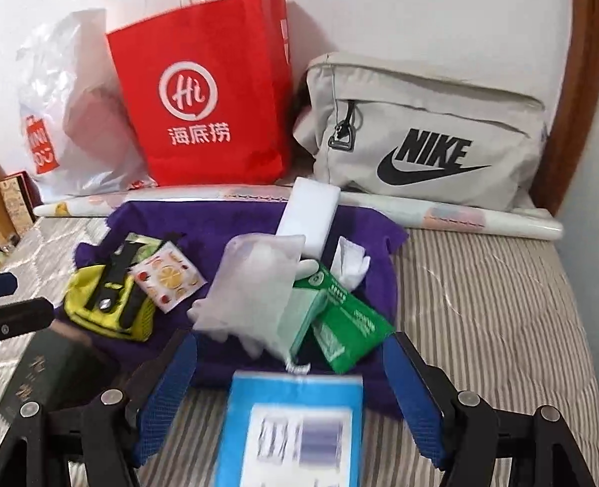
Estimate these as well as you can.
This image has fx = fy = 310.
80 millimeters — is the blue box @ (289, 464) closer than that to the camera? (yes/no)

no

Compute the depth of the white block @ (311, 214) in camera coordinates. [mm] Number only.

314

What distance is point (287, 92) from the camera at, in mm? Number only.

387

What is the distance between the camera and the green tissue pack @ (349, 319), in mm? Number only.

236

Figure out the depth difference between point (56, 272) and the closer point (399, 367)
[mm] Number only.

250

